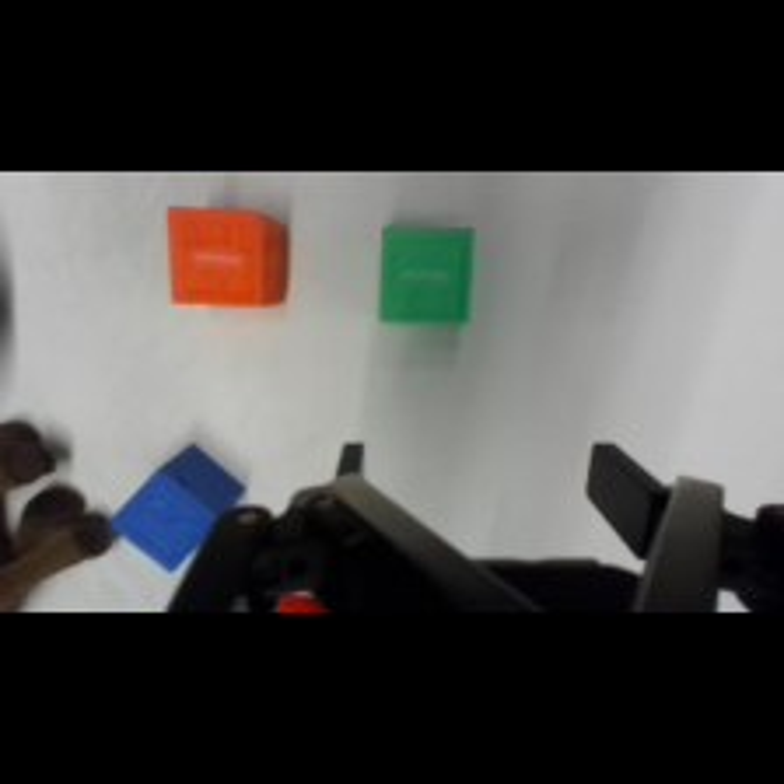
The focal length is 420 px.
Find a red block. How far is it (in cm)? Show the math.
Pixel: (225, 257)
Edge pixels: (229, 211), (229, 306)
Apparent span = 306 − 211 = 95 px
Physical span ≈ 5.3 cm
Depth = focal length × physical span ÷ apparent span = 420 × 5.3 ÷ 95 = 23.4 cm
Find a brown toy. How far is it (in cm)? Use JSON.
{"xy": [40, 509], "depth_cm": 31.0}
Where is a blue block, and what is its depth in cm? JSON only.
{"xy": [176, 505], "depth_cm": 28.3}
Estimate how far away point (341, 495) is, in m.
0.102
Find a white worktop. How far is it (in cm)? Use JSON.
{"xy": [579, 351], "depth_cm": 31.1}
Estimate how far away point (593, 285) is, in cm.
30.2
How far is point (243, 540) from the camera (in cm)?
9.4
